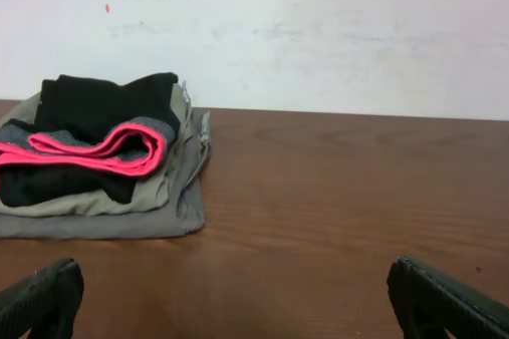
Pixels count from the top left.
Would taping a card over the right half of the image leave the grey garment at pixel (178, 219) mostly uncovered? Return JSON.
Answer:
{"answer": "yes"}
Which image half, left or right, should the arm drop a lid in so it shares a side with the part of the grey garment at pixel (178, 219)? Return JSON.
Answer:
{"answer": "left"}
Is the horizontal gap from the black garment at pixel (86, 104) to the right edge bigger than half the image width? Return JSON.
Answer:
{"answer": "yes"}
